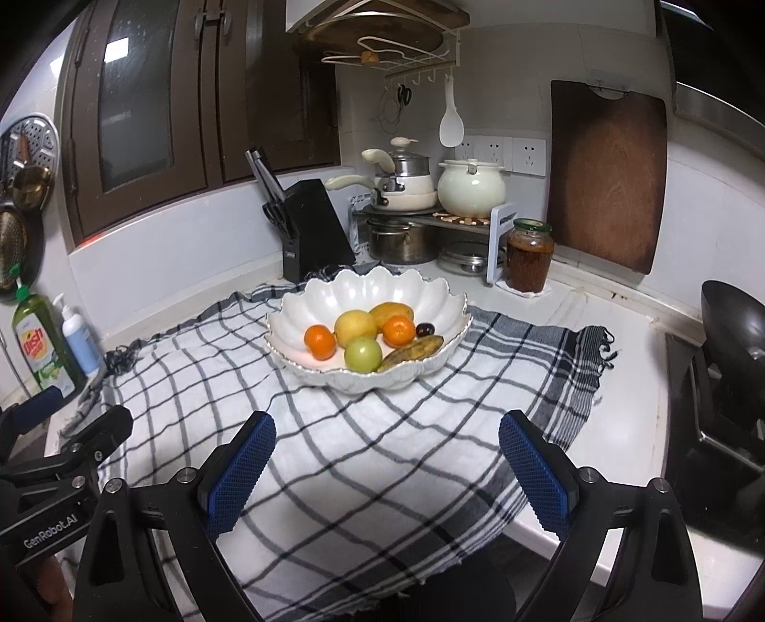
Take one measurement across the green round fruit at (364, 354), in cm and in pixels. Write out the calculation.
Actual size ≈ 4.7 cm
Endpoints: (344, 354), (382, 354)
Size in the image = 382 - 344 = 38 px
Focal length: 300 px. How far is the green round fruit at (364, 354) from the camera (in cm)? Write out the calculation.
Depth = focal length * actual size / size in the image = 300 * 4.7 / 38 = 37.1 cm
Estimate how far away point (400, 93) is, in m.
0.588
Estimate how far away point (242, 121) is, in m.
0.535
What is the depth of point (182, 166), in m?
0.487
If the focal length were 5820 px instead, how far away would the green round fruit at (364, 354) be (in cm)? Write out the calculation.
Depth = focal length * actual size / size in the image = 5820 * 4.7 / 38 = 719.8 cm
